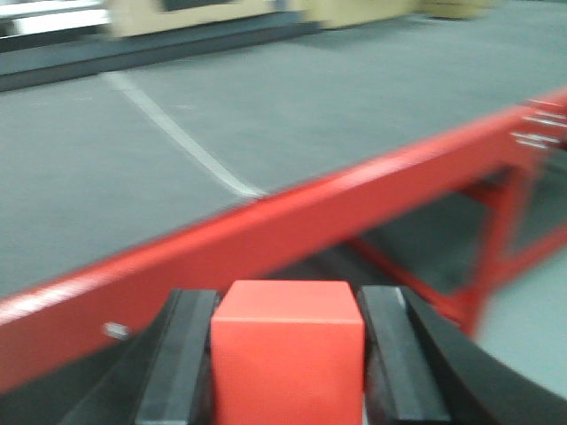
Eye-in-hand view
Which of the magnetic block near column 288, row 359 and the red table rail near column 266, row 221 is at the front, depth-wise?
The magnetic block
